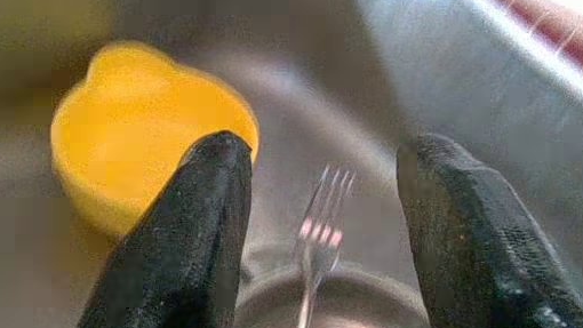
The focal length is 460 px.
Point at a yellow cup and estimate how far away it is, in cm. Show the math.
Position in the image: (135, 130)
Endpoints: (58, 173), (217, 80)
Size in pixels = √((217 − 58)² + (173 − 80)²) = 184 px
Actual size ≈ 10.5 cm
Distance = focal length × actual size ÷ size in pixels = 460 × 10.5 ÷ 184 = 26.2 cm
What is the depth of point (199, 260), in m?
0.060
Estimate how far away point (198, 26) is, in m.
0.319
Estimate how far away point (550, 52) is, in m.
0.253
